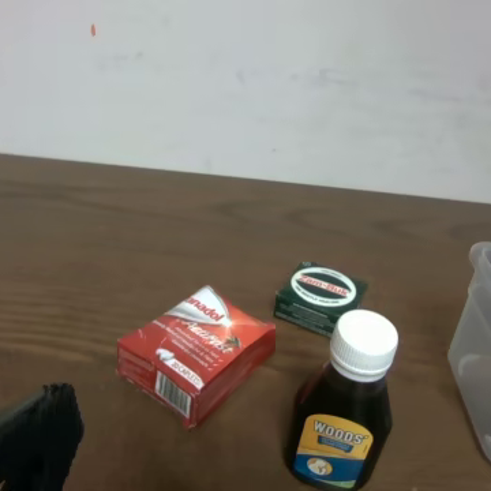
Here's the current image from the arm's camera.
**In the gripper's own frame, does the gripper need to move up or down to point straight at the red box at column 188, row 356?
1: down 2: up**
1: down

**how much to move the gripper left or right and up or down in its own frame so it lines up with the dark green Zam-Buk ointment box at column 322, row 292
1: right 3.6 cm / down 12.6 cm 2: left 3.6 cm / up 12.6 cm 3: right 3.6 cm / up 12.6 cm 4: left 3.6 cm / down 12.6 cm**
1: right 3.6 cm / down 12.6 cm

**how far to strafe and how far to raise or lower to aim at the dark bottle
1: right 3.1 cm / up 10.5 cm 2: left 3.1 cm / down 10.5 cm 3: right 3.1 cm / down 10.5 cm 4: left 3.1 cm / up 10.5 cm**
3: right 3.1 cm / down 10.5 cm

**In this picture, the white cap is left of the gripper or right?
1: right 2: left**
1: right

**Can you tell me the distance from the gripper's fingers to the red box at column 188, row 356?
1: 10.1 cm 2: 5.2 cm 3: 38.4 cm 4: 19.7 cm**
4: 19.7 cm

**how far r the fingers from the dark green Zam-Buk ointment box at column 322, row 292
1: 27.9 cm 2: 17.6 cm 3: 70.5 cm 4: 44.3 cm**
1: 27.9 cm

